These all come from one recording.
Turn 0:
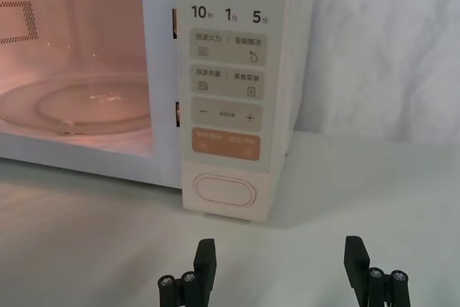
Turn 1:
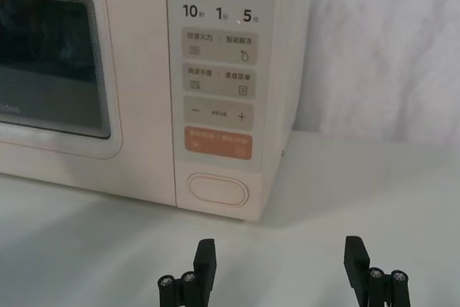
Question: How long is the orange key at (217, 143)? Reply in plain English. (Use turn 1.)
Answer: It's 5.7 cm long.

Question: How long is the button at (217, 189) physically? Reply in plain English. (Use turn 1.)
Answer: close to 5.6 cm

